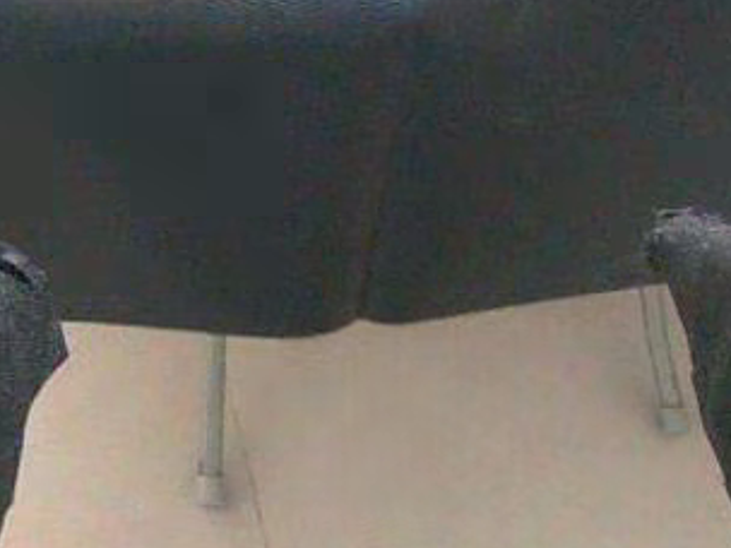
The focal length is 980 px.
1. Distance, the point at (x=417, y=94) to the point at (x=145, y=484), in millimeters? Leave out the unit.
706
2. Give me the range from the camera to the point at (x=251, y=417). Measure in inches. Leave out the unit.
37.4
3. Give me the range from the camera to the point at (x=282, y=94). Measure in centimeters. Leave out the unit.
24.9
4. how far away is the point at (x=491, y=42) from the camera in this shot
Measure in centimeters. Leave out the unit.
25.2
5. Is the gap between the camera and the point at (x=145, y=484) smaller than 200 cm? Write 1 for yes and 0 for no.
1
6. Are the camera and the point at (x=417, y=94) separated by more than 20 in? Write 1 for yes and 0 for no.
0
